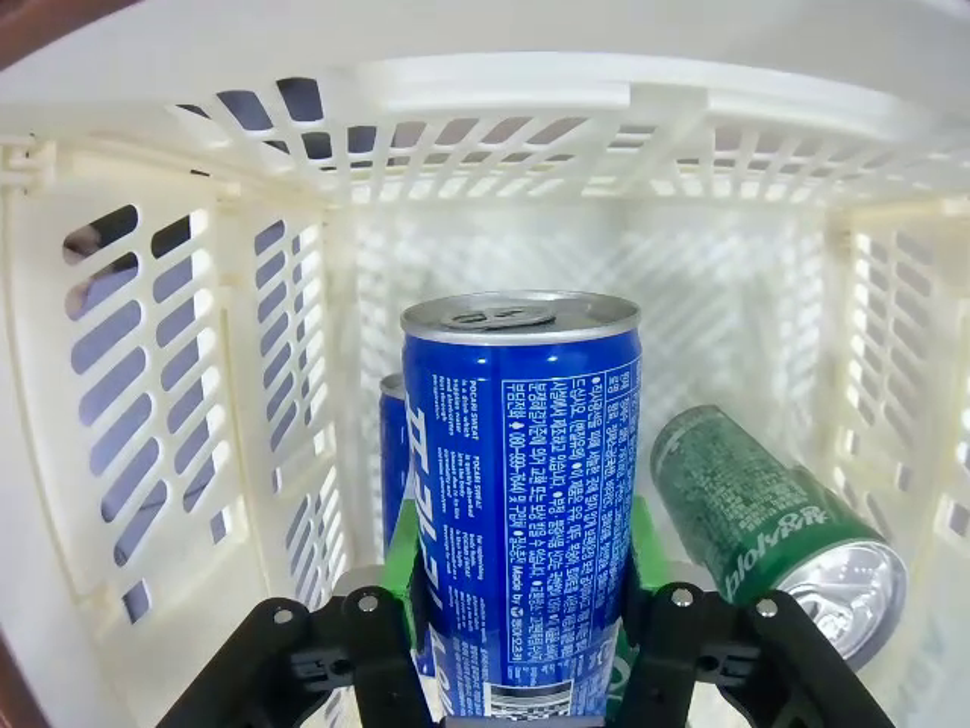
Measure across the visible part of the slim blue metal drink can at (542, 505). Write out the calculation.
True span ~ 4.6 cm
Edges: (416, 505), (631, 505)
Span in the image = 631 - 416 = 215 px
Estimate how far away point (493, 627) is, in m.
0.11
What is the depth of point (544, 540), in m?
0.10
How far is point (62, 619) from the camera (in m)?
0.08
